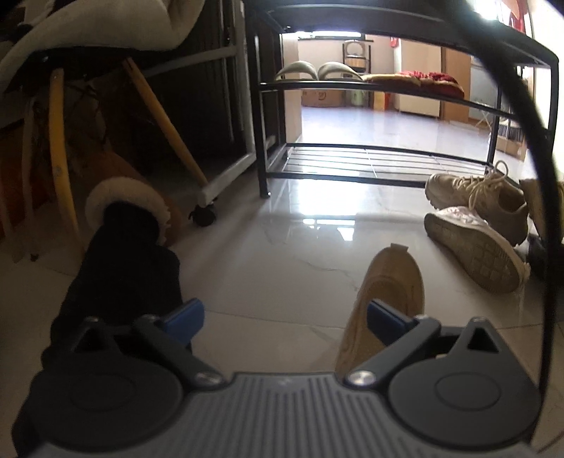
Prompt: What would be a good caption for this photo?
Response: Shoes scattered beside a metal rack

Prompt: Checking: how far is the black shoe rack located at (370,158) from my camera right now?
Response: 0.836m

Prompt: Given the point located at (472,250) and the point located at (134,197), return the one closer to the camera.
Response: the point located at (472,250)

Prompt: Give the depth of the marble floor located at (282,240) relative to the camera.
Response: 0.459m

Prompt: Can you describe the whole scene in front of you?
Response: I'm looking low across a shiny tiled floor, with my two dark gripper fingers at the bottom of the view. Several pale shoes lie on the floor, and a dark metal rack with more footwear on it stands behind them. Through the rack I can see a brighter area with boxes or cabinets.

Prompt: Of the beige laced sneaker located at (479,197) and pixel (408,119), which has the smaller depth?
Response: the beige laced sneaker located at (479,197)

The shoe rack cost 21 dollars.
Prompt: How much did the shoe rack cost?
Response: 21 dollars

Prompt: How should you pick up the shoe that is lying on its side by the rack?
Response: I should grip it gently by the edge of its opening and turn it upright as I lift.

